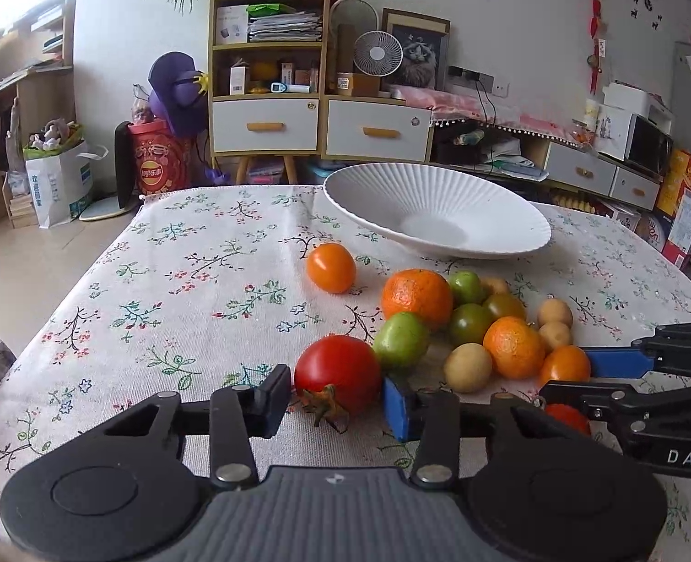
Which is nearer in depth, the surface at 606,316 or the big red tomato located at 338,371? The big red tomato located at 338,371
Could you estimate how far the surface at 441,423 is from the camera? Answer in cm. Approximately 8.1 centimeters
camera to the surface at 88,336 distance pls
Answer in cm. Approximately 17.0 centimeters
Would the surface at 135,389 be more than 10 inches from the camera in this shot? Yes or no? No
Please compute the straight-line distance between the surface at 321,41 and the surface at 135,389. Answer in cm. Approximately 110.5 centimeters
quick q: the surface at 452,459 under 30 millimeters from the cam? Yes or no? No
